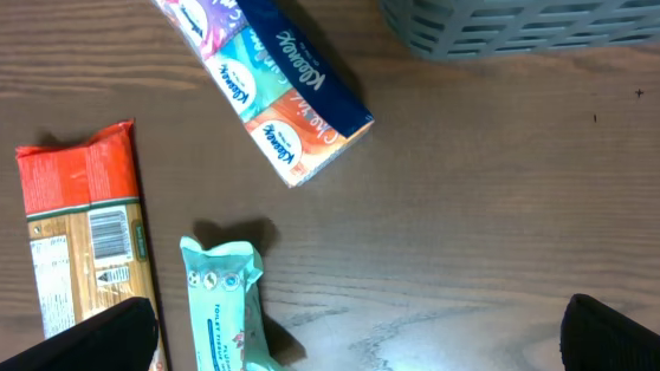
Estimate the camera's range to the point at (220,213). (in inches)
Close to 12.6 inches.
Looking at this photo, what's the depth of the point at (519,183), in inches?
Close to 11.8 inches.
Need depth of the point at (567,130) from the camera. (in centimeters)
Roughly 29.8 centimeters.
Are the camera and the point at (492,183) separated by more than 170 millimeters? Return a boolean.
true
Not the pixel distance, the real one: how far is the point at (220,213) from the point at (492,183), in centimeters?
I'd say 22.2 centimeters.
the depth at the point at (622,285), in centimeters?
Somewhere near 29.1 centimeters.
